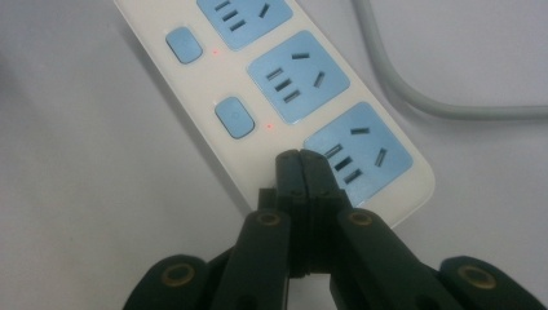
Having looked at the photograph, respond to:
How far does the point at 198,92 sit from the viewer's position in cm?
12.3

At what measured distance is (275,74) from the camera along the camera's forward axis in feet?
0.405

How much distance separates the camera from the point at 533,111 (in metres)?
0.142

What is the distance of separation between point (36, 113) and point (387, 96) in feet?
0.622

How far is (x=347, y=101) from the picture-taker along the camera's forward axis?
0.397ft

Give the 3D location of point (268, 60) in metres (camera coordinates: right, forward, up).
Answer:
(-0.002, 0.125, 0.042)

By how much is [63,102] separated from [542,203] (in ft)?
0.840

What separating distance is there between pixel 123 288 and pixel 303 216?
109mm

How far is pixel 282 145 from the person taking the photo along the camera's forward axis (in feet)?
0.386

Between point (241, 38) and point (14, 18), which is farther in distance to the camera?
point (14, 18)

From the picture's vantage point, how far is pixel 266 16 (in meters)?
0.129

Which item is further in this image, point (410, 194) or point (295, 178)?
point (410, 194)

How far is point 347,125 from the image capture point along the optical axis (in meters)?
0.119

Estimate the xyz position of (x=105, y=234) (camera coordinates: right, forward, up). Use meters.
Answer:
(-0.083, 0.138, -0.040)

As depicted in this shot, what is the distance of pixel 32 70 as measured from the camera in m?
0.155

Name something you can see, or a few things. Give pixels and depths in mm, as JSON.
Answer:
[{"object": "end socket", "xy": [358, 155], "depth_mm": 116}]

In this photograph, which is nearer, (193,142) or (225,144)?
(225,144)

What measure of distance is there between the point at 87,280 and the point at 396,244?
0.143 m
